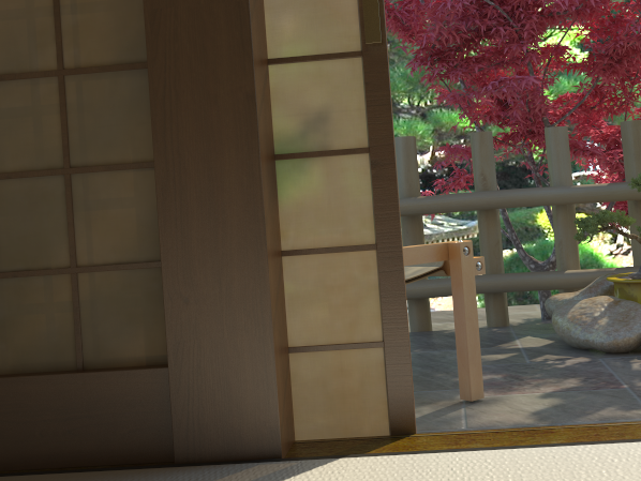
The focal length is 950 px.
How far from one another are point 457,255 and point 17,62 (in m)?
1.53

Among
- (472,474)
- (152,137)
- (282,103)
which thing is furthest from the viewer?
(282,103)

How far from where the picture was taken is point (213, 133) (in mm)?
2282

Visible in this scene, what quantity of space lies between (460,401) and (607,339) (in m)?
0.94

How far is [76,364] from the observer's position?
245 centimetres

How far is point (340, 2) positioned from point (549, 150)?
2.74 meters

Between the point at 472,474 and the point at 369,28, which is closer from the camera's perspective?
the point at 472,474

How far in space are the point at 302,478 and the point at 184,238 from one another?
24.7 inches

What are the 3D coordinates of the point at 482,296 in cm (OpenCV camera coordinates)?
(146, 50, 853)

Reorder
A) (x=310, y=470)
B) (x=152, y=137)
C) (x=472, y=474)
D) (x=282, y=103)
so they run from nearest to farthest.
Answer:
1. (x=472, y=474)
2. (x=310, y=470)
3. (x=152, y=137)
4. (x=282, y=103)

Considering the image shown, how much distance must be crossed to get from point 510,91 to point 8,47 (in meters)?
3.05

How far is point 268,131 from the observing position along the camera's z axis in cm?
240

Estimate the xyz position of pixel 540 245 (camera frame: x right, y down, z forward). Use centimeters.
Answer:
(198, 5, 848)

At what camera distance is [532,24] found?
5048 mm

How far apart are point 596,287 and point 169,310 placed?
8.94 feet

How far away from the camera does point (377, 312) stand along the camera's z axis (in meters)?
2.46

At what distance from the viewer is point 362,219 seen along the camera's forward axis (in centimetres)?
245

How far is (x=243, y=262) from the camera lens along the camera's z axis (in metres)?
2.29

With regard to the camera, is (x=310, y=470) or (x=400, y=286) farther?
(x=400, y=286)

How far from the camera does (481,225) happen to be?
16.3ft

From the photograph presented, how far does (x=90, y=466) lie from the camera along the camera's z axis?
2.41 m

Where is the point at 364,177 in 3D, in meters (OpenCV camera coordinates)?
(0.11, -0.16, 2.44)

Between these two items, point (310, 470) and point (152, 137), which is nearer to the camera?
point (310, 470)
